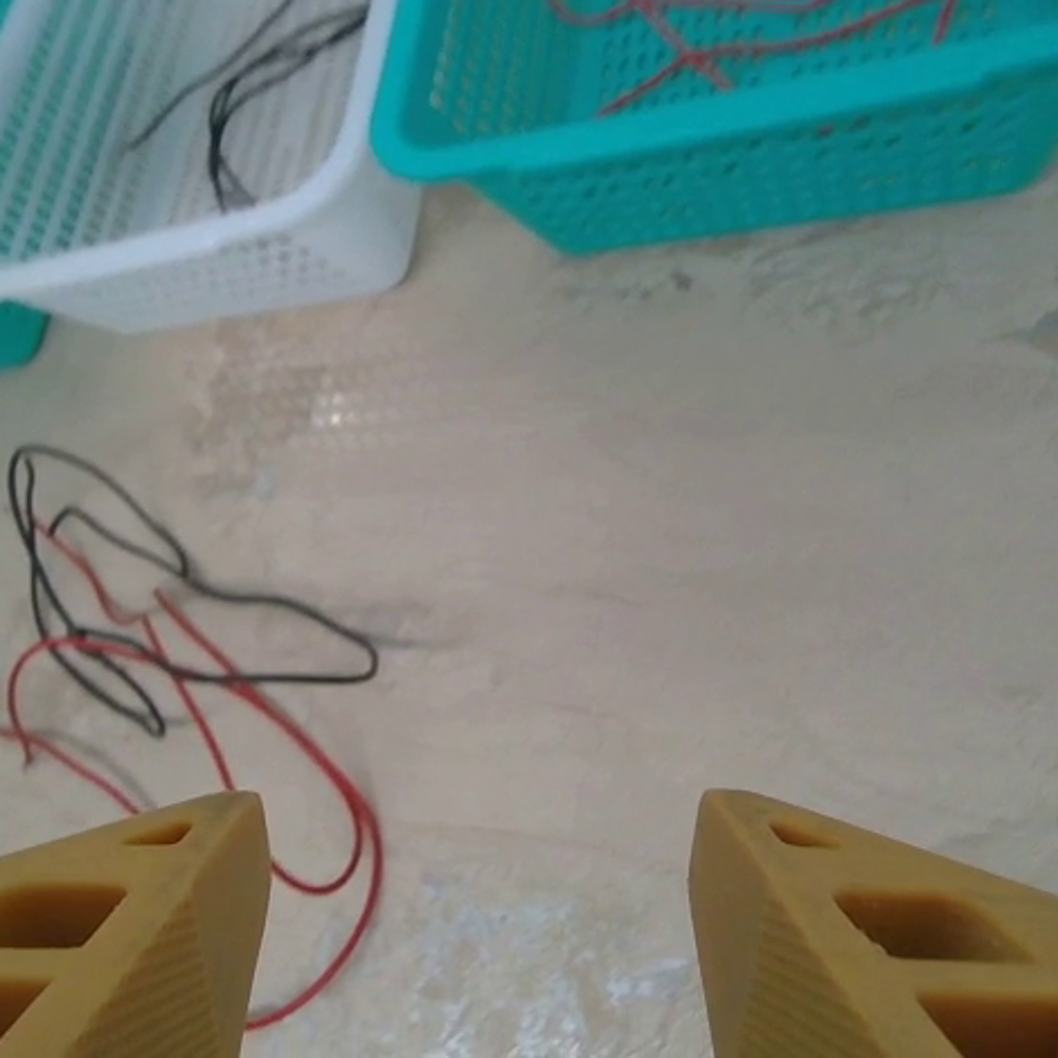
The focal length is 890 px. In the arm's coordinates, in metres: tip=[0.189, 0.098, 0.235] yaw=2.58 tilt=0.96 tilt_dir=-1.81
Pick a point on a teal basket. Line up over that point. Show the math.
Teal basket: pixel (768, 147)
Where the gripper would land: (774, 886)
Gap right in the image ~ 0.037 m
Gap up in the image ~ 0.224 m
Image right, in the arm's axes = (cos(yaw), sin(yaw)) = (cos(2.58), sin(2.58)) = (-0.846, 0.533)
Image up, in the arm's axes = (-sin(yaw), cos(yaw)) = (-0.533, -0.846)
Move = gap right * image right + gap up * image up = 0.037 * (-0.846, 0.533) + 0.224 * (-0.533, -0.846) = (-0.151, -0.170) m
New position = tip + move = (0.189, 0.098) + (-0.151, -0.170) = (0.038, -0.072) m
Length of the move = sqrt((-0.151)**2 + (-0.170)**2) = 0.227 m
Already lined up (within 0.02 m)? 0.227 >= 0.02, so no
